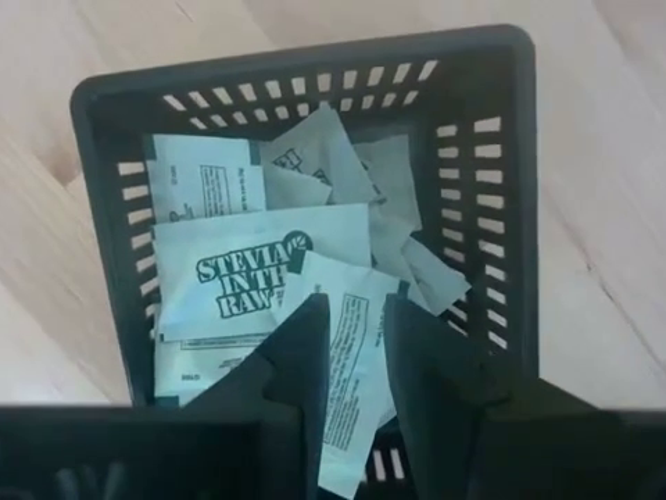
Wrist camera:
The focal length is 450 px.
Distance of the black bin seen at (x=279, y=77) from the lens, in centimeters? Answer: Around 11.5 cm.
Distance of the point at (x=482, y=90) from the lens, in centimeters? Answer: Around 12.3 cm.
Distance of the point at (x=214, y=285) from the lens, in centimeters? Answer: Around 12.7 cm.
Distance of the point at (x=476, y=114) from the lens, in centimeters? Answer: Around 13.0 cm.
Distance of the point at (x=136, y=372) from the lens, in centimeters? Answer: Around 12.2 cm.
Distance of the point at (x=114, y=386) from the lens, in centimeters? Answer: Around 18.1 cm.
